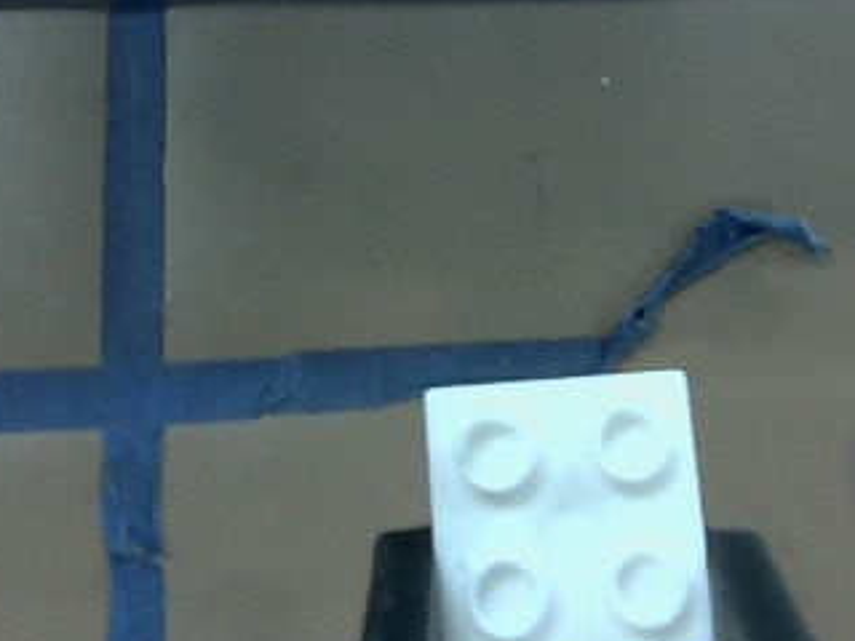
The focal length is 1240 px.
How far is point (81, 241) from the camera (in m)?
0.209
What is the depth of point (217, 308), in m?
0.208
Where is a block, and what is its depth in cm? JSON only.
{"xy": [565, 482], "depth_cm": 14.8}
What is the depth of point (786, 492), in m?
0.210
